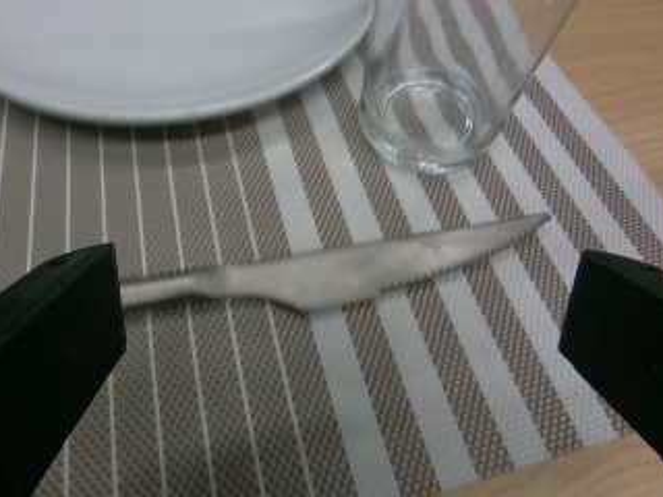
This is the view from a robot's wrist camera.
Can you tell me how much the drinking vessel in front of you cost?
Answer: I can't tell its price from what I see.
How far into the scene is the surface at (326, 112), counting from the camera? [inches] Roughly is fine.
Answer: Close to 8 inches.
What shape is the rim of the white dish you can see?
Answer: Round and curved
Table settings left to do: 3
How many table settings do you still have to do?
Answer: 3 table settings
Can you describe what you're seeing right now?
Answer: I see a serrated metal knife lying on a striped brown and white placemat, with a clear glass and part of a white plate behind it, and dark gripper fingers at both sides.
